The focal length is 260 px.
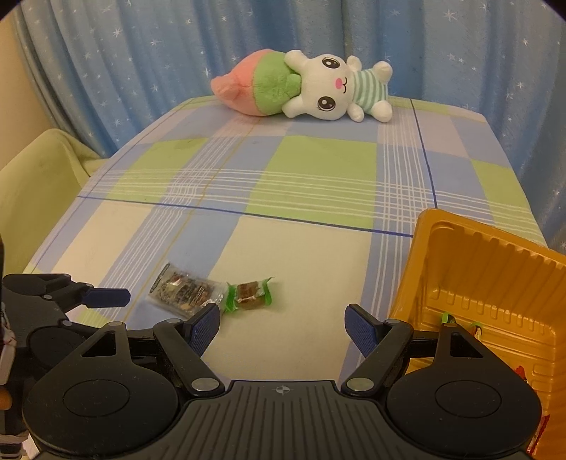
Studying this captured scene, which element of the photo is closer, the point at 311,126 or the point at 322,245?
the point at 322,245

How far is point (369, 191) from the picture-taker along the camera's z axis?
0.29 meters

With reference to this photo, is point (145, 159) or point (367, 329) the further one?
point (145, 159)

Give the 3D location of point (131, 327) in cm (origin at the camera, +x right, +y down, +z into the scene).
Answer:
(-15.4, 8.4, 23.2)

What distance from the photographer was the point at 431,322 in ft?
0.61

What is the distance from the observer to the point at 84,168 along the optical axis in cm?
102.4

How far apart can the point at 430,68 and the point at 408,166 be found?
14.25 inches

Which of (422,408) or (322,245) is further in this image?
(322,245)

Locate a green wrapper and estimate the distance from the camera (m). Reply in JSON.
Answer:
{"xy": [249, 295], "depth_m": 0.221}

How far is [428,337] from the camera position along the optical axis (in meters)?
0.08

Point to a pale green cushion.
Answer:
(32,191)

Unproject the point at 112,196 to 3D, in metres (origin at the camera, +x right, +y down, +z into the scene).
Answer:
(-0.302, -0.088, 0.400)

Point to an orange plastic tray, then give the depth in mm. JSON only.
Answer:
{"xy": [460, 248], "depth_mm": 174}

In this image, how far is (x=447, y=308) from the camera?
19.0 centimetres

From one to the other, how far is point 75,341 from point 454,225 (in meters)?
0.27

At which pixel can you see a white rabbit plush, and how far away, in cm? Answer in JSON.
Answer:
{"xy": [333, 88], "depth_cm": 36.9}

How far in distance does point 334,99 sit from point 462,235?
12.43 inches

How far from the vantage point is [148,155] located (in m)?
0.47

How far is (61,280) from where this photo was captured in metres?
0.17

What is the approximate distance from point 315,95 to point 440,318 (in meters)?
0.37

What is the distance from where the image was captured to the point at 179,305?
21.8cm
